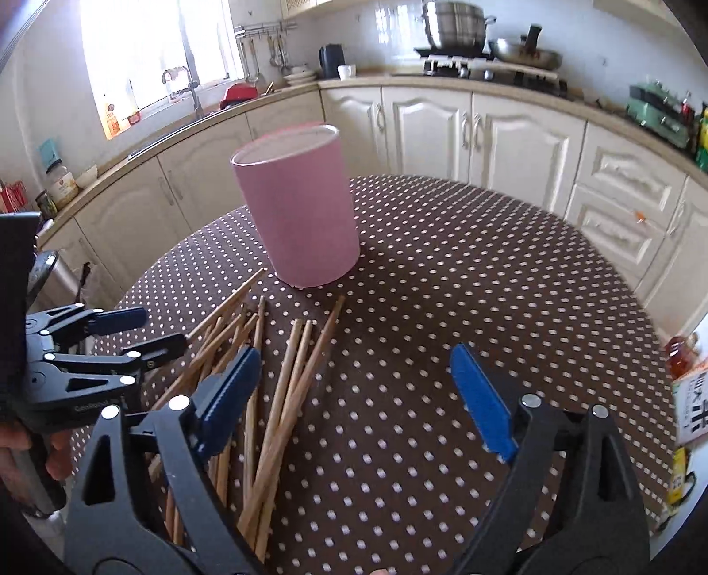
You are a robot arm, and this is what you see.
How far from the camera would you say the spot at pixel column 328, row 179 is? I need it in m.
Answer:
Roughly 0.166 m
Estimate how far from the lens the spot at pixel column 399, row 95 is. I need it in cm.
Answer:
Roughly 89.7 cm
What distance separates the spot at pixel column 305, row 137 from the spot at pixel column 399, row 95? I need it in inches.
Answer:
Roughly 37.2 in
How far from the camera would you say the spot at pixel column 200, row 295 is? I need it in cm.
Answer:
Roughly 22.5 cm
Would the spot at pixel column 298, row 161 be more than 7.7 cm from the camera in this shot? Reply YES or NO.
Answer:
YES
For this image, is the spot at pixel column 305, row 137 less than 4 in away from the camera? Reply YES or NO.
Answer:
NO
